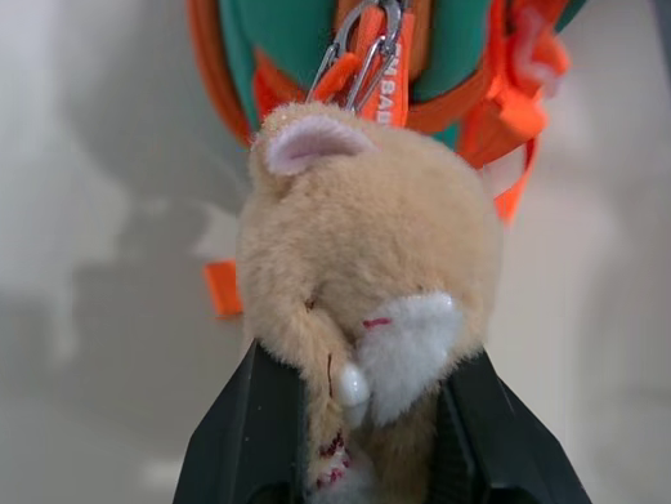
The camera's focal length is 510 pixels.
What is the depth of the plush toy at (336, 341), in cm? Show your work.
Physical size ≈ 3.2 cm
Edge pixels: (245, 329), (461, 358)
Size in the image = √((461 − 245)² + (358 − 329)²) = 218 px
Distance from the camera = focal length × physical size / size in the image = 510 × 3.2 / 218 = 7.5 cm
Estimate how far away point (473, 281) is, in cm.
7.3
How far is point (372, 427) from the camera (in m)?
0.072
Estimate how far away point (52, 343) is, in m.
0.194
